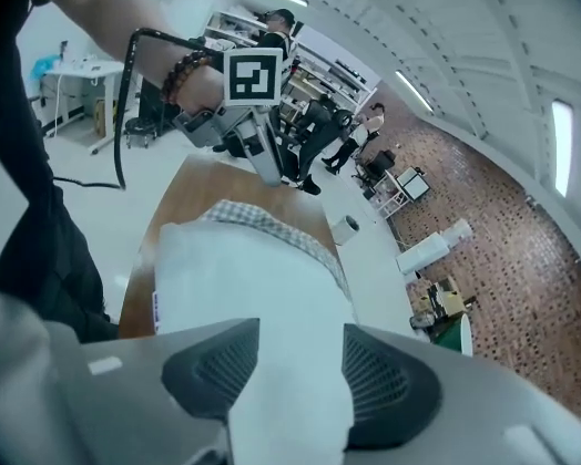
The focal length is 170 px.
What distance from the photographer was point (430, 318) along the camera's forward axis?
168.2cm

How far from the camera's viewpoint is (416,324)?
1773mm

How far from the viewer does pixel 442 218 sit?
2419mm

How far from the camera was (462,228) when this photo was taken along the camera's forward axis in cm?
183.7

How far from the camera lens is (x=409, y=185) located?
2.941 meters

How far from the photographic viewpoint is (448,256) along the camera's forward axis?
213.2 cm

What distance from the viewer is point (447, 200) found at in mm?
2418

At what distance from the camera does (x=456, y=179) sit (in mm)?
2322

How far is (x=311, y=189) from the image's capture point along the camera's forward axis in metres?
2.180
